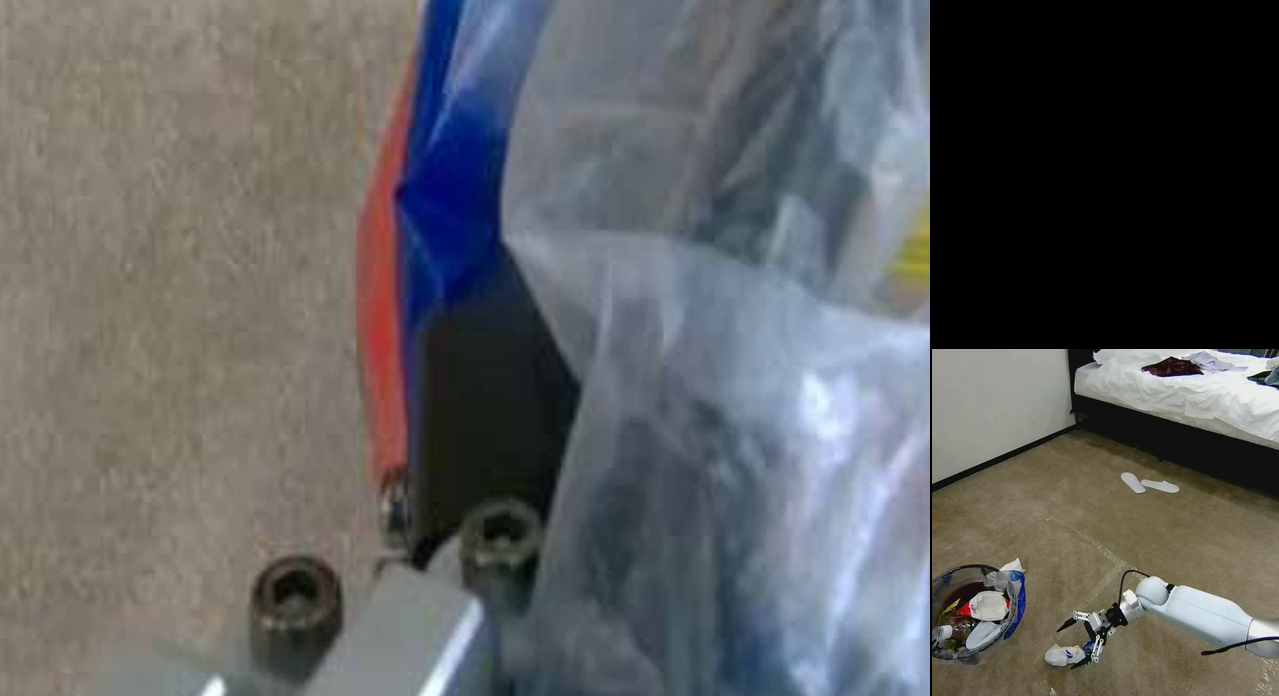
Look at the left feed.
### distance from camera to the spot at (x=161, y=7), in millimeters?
436 millimeters.

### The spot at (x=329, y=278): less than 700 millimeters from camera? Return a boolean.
True

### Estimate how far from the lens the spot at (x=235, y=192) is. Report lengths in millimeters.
435 millimeters.

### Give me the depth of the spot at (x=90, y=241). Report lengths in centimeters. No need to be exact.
42 centimeters.

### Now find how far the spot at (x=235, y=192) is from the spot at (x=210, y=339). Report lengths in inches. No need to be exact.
2 inches.

